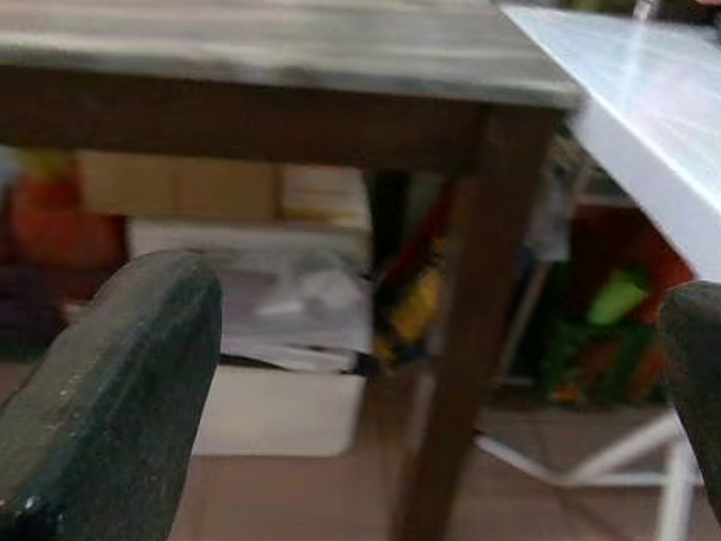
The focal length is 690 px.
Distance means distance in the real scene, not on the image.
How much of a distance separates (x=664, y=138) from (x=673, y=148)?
0.018 meters

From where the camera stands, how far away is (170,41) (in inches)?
20.26

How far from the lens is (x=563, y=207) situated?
3.092 ft

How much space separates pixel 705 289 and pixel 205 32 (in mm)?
516

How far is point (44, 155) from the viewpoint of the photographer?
41.04 inches

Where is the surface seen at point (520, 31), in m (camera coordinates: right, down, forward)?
(0.163, -0.243, 0.679)

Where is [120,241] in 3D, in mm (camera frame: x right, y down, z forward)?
(-393, -49, 1142)

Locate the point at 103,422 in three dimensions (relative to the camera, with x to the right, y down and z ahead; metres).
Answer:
(-0.024, 0.014, 0.065)

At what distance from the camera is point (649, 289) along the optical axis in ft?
3.361

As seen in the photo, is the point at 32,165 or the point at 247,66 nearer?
the point at 247,66

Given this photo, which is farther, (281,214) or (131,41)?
(281,214)

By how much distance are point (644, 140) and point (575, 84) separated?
0.105 meters

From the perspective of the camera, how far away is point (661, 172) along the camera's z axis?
1.412 ft

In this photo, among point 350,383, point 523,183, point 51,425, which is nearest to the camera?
point 51,425

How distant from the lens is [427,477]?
83.4 centimetres

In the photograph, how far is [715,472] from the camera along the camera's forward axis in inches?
3.36

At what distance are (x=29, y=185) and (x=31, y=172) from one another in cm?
2.6

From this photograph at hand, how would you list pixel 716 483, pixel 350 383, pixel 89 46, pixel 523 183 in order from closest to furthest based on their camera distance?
pixel 716 483 → pixel 89 46 → pixel 523 183 → pixel 350 383

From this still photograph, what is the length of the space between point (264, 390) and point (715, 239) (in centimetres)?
73.3

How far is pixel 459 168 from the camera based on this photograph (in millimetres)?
593

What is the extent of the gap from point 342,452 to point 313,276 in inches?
11.81

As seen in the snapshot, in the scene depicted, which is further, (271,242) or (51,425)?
(271,242)

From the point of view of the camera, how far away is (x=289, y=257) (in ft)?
3.513
